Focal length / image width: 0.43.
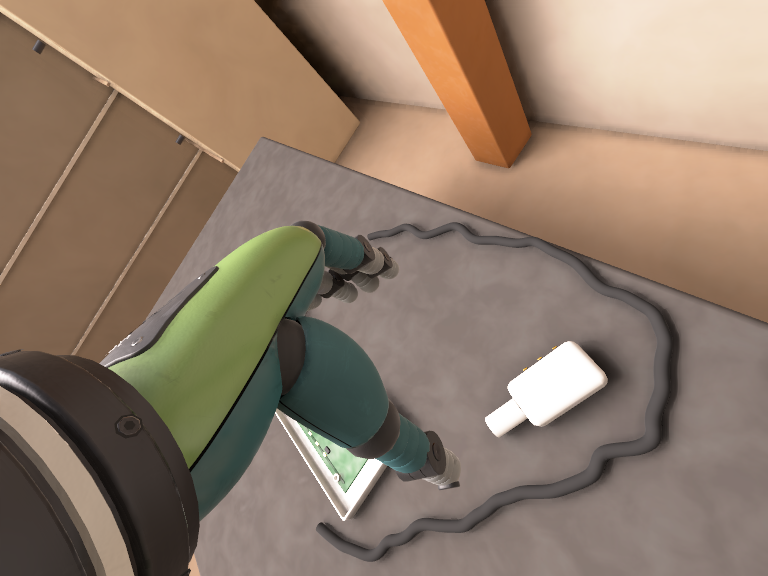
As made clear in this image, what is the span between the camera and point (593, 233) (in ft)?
3.807

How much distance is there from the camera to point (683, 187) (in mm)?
1058

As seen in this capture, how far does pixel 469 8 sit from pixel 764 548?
1.213 m

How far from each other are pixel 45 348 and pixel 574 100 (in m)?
3.234

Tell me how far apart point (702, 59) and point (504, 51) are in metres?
0.567

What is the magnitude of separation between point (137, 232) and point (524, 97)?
2.410 meters

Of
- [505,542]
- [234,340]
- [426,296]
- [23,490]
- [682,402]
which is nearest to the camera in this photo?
[23,490]

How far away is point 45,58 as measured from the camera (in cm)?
173.5

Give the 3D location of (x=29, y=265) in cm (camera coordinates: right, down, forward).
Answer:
(-207.9, -13.2, 203.6)

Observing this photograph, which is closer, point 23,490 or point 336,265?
point 23,490

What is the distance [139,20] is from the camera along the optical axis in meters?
1.363

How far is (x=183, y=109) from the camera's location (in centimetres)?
157.3

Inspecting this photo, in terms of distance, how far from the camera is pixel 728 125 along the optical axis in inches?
38.26

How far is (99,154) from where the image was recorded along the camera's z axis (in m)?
2.017

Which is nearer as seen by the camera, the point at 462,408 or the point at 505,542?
the point at 505,542

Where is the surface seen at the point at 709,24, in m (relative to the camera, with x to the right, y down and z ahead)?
(0.737, -0.597, 0.786)

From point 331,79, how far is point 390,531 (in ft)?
8.125

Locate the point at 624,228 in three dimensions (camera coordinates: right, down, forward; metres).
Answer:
(0.771, -0.191, 1.112)

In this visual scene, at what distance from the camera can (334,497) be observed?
1.778ft

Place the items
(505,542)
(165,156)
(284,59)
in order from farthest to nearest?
1. (165,156)
2. (284,59)
3. (505,542)

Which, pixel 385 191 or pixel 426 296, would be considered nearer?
pixel 426 296

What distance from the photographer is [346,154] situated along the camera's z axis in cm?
213.3

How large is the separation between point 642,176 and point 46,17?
211.3 centimetres
